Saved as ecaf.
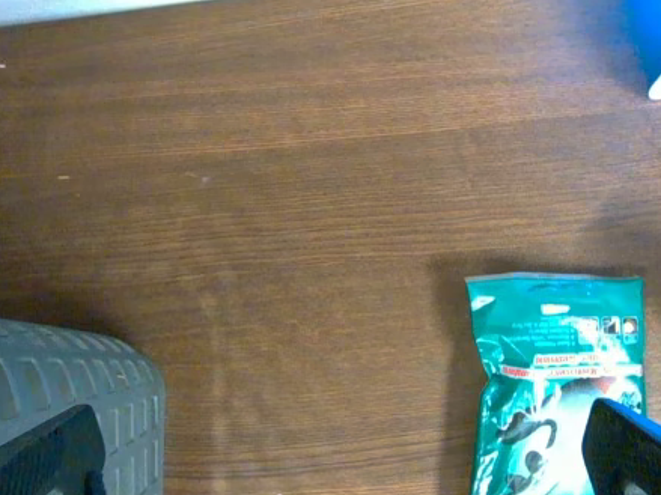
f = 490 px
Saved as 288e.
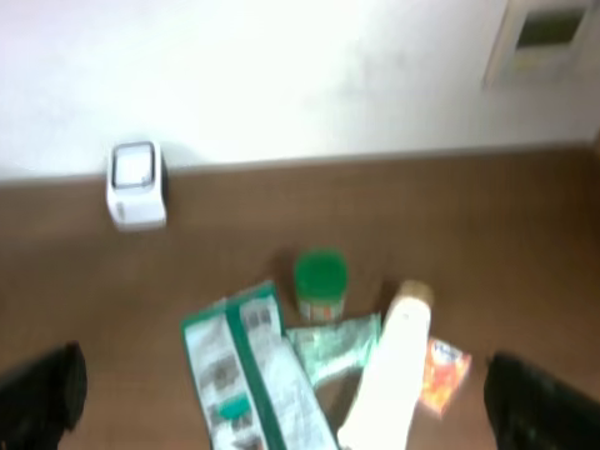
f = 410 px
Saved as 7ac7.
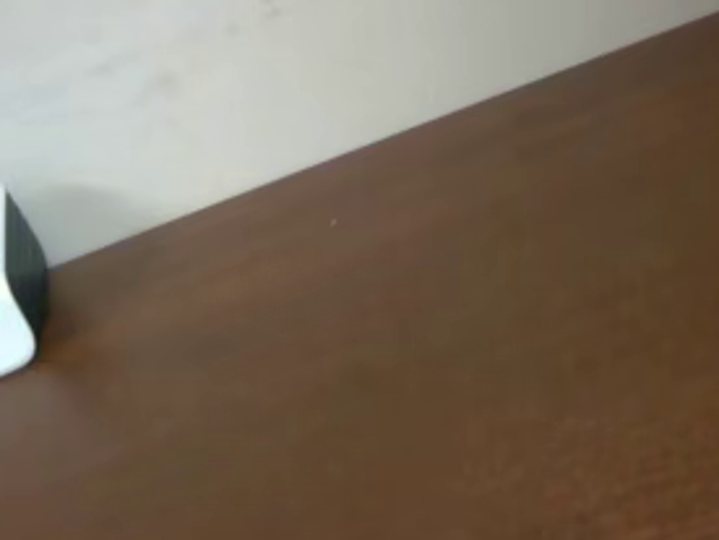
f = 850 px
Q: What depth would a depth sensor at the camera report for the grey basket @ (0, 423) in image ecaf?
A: 0.189 meters
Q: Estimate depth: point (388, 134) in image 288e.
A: 0.731 meters
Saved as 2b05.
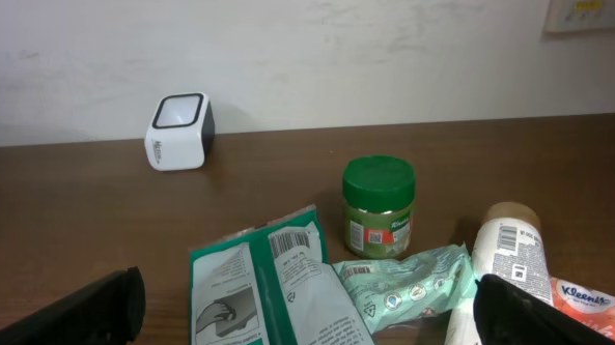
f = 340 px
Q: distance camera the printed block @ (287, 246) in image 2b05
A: 0.313 meters
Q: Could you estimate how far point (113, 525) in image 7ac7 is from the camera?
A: 0.388 meters
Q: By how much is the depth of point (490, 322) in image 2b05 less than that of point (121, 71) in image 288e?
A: 0.526 meters
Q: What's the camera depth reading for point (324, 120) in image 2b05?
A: 0.616 meters
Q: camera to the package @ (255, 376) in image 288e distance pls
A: 0.477 meters
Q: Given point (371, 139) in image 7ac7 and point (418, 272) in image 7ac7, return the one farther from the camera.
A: point (371, 139) in image 7ac7
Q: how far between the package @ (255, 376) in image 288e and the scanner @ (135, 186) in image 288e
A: 0.360 meters
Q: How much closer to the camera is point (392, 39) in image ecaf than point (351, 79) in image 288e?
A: 0.219 meters
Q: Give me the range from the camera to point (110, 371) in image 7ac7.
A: 0.497 meters
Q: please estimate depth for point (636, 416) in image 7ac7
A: 0.329 meters
